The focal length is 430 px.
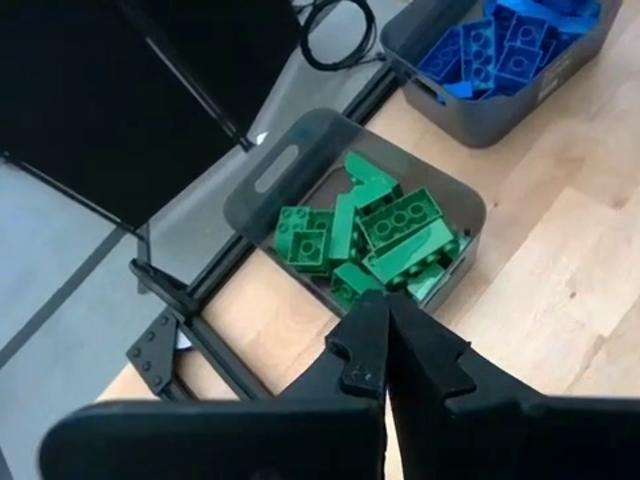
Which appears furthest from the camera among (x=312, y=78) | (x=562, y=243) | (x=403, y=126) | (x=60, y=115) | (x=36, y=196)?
(x=36, y=196)

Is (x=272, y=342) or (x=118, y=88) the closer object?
(x=272, y=342)

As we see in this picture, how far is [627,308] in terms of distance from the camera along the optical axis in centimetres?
32.0

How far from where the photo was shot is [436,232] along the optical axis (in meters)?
0.32

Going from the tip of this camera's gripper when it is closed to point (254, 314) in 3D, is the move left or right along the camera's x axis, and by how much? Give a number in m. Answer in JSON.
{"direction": "left", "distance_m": 0.081}

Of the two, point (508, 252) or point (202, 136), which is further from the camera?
point (202, 136)

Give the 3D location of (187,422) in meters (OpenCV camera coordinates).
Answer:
(-0.011, 0.015, 0.035)

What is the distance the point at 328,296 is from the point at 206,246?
1.23 meters

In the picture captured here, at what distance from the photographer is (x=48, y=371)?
5.262 feet

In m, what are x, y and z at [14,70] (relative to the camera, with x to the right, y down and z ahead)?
(-0.761, -0.423, 1.115)

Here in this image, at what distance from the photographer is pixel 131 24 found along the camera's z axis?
1.18 m

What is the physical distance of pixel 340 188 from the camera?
17.43 inches

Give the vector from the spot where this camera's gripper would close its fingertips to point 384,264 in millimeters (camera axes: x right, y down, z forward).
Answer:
(36, -1, 233)

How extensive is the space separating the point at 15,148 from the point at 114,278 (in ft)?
1.91

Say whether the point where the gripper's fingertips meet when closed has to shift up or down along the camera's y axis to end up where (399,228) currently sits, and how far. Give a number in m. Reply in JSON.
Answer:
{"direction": "up", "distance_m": 0.029}

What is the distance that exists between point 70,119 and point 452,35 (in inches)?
46.95

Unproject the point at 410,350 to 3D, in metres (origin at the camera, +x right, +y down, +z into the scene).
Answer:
(0.016, 0.019, 0.075)

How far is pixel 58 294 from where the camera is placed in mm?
1741

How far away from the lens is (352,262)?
379 millimetres

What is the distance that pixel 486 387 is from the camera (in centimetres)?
6.0

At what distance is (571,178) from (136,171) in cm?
142.6

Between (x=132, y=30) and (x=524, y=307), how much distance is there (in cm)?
124.2

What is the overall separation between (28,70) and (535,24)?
3.979 feet

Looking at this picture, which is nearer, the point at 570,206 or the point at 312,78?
the point at 570,206

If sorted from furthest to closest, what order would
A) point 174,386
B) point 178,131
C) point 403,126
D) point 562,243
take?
1. point 178,131
2. point 403,126
3. point 174,386
4. point 562,243

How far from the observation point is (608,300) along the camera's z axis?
0.33 metres

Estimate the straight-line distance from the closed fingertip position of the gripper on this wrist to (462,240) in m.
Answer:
0.24
